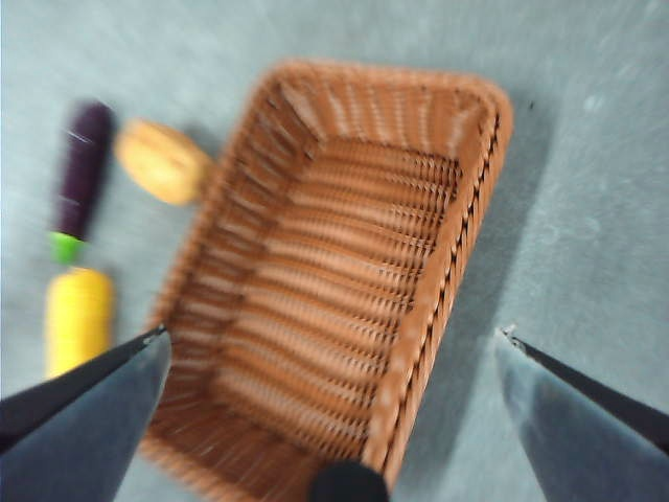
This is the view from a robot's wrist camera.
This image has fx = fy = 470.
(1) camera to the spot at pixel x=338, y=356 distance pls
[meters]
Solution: Roughly 0.33 meters from the viewpoint.
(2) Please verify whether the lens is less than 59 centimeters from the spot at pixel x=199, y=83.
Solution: yes
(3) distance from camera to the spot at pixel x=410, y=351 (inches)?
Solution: Somewhere near 10 inches.
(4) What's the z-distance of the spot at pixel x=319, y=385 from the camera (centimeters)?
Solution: About 33 centimeters from the camera.
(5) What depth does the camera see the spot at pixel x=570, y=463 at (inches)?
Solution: About 4 inches.
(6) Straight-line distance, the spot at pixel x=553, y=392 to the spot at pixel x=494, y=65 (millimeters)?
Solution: 320 millimeters
